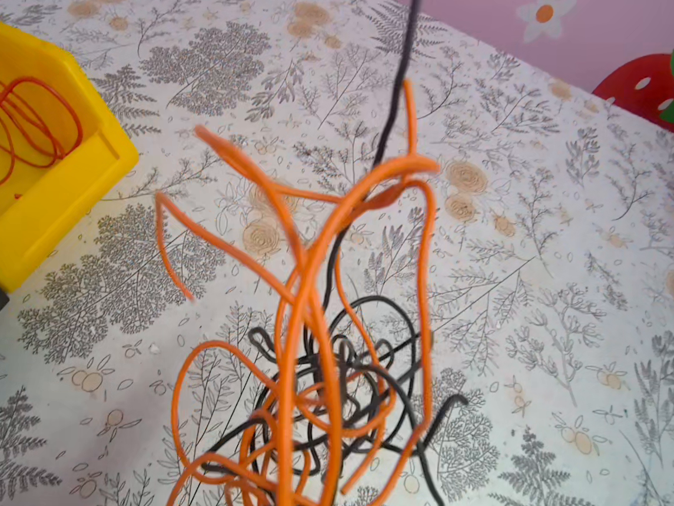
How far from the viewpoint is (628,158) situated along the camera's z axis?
47.2cm

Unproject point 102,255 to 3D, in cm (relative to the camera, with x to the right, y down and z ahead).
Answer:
(-15.6, 0.2, 24.5)

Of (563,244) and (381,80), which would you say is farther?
(381,80)

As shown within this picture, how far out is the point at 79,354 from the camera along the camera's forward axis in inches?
8.12

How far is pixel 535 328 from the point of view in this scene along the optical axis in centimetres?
30.6

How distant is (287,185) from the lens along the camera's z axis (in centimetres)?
32.4

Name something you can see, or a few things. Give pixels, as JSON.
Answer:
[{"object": "black cable", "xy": [411, 22]}, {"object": "orange cables", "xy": [305, 296]}]

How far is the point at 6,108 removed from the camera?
26.0 cm

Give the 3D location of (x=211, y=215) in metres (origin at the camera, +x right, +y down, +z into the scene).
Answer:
(-0.095, -0.025, 0.287)

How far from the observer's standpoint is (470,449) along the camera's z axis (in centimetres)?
23.9

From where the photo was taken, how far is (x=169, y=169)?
0.302 m

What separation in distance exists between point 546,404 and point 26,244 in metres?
0.331

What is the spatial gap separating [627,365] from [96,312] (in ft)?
1.211

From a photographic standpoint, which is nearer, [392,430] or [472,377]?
[392,430]

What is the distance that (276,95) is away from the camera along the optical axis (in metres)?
0.388

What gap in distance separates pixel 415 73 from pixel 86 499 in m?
0.466

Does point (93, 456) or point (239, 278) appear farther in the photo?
point (239, 278)

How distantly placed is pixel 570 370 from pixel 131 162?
333 mm
